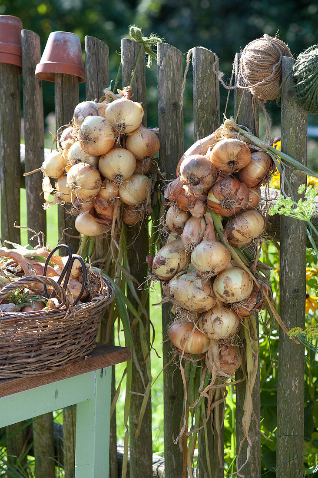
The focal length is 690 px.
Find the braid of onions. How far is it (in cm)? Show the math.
Location: (213, 253)
Opposite edges: (178, 438), (221, 127)
Size in pixels = sqrt((221 - 178)^2 + (438 - 127)^2) = 314 px
True size ≈ 47.1 cm
Depth = focal length * true size / size in pixels = 690 * 47.1 / 314 = 103.5 cm
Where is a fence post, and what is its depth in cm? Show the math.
Location: (290, 292)
Opposite edges: (290, 60), (290, 476)
Size in pixels = 476 - 60 = 416 px
True size ≈ 66.9 cm
Depth = focal length * true size / size in pixels = 690 * 66.9 / 416 = 111.0 cm
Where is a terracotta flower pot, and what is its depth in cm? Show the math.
Location: (61, 57)
Opposite edges: (46, 80), (76, 34)
Size in pixels = sqrt((76 - 46)^2 + (80 - 34)^2) = 55 px
True size ≈ 10.6 cm
Depth = focal length * true size / size in pixels = 690 * 10.6 / 55 = 133.0 cm
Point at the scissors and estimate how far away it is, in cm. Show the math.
Location: (66, 271)
Opposite edges: (62, 243), (73, 306)
Size in pixels = sqrt((73 - 62)^2 + (306 - 243)^2) = 64 px
True size ≈ 9.3 cm
Depth = focal length * true size / size in pixels = 690 * 9.3 / 64 = 100.3 cm
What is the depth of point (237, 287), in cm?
100.7
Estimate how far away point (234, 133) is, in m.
1.043
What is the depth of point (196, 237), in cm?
103.4
